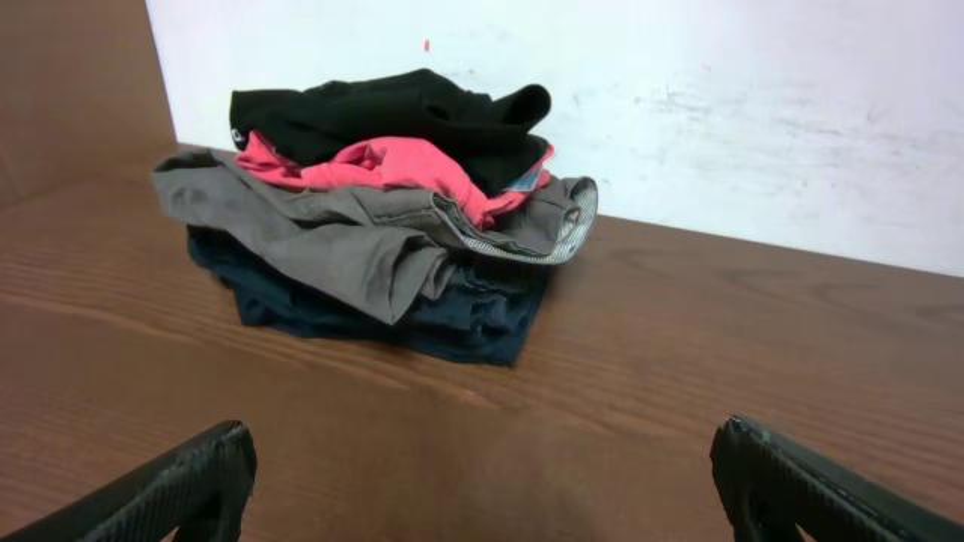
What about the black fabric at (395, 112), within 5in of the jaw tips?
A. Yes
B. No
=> B.
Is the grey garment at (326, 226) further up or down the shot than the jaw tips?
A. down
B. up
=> B.
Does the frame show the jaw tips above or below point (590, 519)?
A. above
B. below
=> A.
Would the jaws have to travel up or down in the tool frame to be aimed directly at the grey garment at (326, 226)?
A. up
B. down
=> B.
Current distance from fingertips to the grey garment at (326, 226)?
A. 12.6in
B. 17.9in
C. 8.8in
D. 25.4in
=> C.
